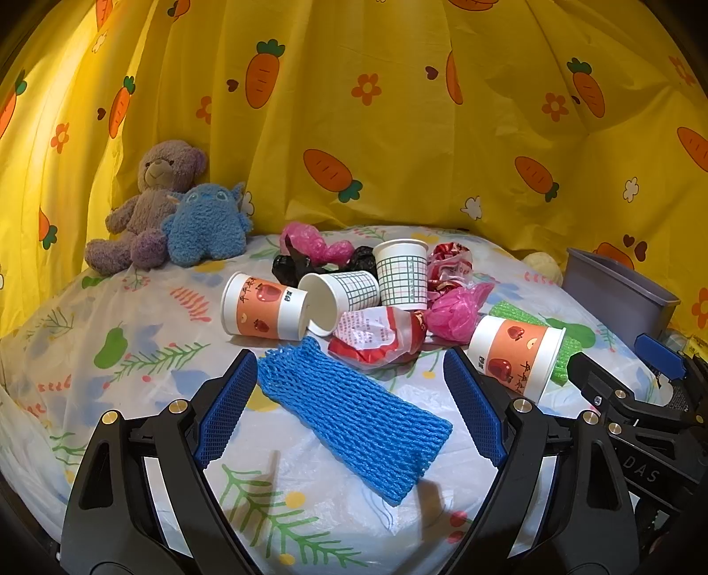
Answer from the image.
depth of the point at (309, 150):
0.567 metres
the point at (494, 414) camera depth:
0.069 metres
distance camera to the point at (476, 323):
0.256 metres
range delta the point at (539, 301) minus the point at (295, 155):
-0.190 metres
